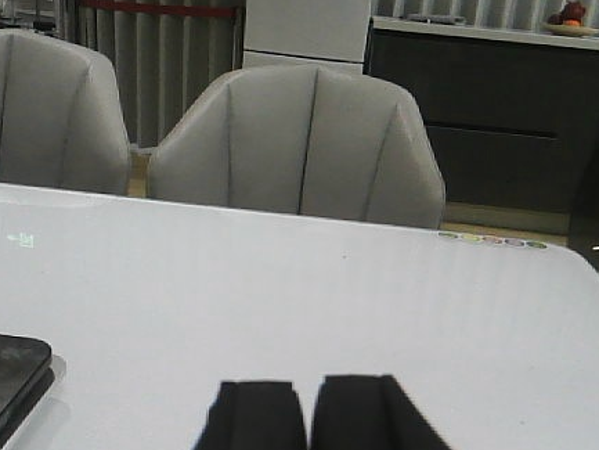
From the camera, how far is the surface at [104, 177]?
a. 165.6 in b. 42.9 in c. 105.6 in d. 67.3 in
b
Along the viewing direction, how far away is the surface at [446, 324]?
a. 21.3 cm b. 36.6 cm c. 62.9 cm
c
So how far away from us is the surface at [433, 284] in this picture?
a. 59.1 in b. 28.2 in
b
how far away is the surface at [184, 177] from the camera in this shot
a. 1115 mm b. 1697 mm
a
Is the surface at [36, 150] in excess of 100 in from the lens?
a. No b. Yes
a
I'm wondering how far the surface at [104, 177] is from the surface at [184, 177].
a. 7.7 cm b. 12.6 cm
b
